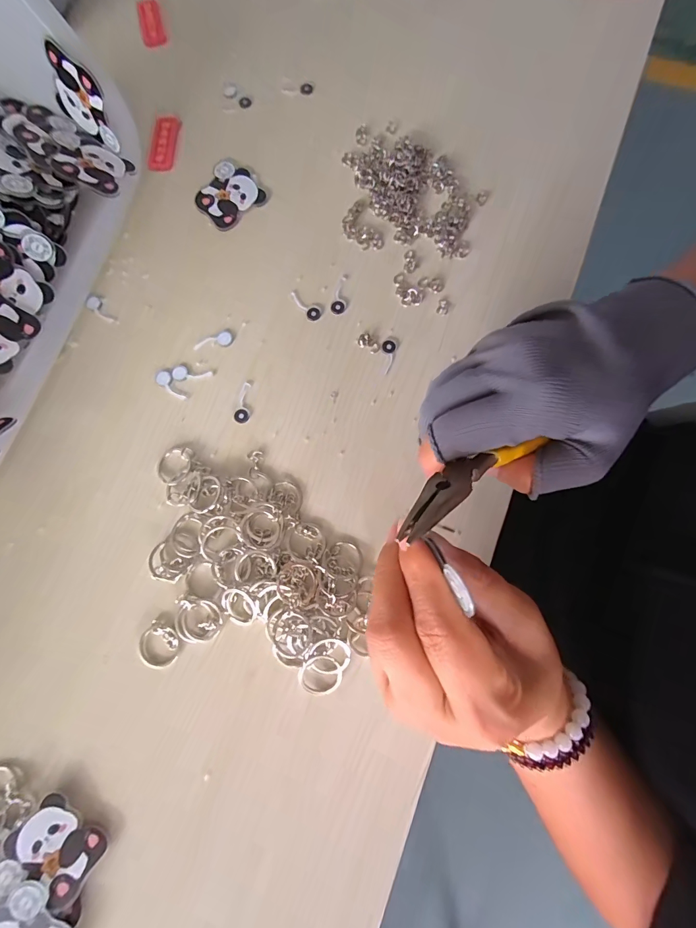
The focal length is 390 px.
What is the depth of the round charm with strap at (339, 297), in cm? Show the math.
Endpoints: (346, 274), (332, 314)
Physical size ≈ 3.0 cm
Size in pixels = √((346 - 332)² + (314 - 274)²) = 42 px
Depth = focal length × physical size / size in pixels = 390 × 3.0 / 42 = 27.9 cm
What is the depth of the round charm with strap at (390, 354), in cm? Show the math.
Endpoints: (395, 338), (385, 373)
Physical size ≈ 2.5 cm
Size in pixels = √((395 - 385)² + (373 - 338)²) = 36 px
Depth = focal length × physical size / size in pixels = 390 × 2.5 / 36 = 27.1 cm
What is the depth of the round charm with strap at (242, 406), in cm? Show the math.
Endpoints: (251, 382), (238, 424)
Physical size ≈ 3.0 cm
Size in pixels = √((251 - 238)² + (424 - 382)²) = 44 px
Depth = focal length × physical size / size in pixels = 390 × 3.0 / 44 = 26.6 cm
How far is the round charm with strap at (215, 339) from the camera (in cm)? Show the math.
Endpoints: (194, 350), (234, 332)
Physical size ≈ 3.1 cm
Size in pixels = √((234 - 194)² + (350 - 332)²) = 44 px
Depth = focal length × physical size / size in pixels = 390 × 3.1 / 44 = 27.5 cm
